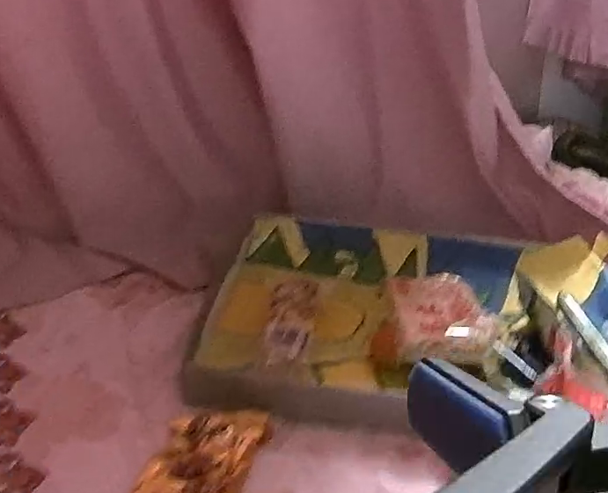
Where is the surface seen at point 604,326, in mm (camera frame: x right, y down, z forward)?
(259, 70, 516)

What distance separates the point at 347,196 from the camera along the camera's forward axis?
0.676m

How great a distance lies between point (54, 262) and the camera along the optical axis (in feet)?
1.768

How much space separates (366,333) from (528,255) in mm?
202

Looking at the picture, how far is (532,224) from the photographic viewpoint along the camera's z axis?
0.678 m

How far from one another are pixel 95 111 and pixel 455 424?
1.611ft

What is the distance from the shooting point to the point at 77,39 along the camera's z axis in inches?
19.93

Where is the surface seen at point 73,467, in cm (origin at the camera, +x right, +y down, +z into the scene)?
(-13.0, 13.0, 34.7)

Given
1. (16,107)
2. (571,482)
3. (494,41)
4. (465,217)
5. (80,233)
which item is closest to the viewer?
(571,482)

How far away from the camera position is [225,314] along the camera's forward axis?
52.4 cm

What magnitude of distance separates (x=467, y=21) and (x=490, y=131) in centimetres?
11.9

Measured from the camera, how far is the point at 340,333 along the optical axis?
1.693 feet

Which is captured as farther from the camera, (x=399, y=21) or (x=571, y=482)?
(x=399, y=21)

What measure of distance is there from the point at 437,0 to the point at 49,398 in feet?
1.612

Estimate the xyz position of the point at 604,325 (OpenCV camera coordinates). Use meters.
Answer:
(0.259, 0.069, 0.516)

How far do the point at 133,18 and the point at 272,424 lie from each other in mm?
368

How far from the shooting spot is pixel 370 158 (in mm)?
671

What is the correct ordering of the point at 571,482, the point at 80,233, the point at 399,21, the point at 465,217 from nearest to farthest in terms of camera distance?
the point at 571,482 < the point at 80,233 < the point at 399,21 < the point at 465,217

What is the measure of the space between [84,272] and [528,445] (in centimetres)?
50.0

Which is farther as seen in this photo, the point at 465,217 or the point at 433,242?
the point at 465,217

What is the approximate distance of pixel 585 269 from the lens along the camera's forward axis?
1.922ft

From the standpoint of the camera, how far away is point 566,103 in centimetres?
98.4

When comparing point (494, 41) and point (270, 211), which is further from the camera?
point (494, 41)
